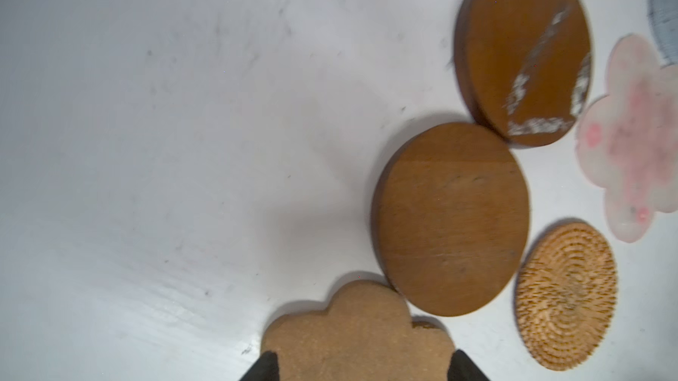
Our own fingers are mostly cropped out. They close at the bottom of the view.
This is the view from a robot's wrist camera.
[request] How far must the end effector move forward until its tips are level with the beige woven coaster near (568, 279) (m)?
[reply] 0.089 metres
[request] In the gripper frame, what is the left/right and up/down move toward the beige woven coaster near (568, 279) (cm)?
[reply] 15.8 centimetres to the right, 3.9 centimetres down
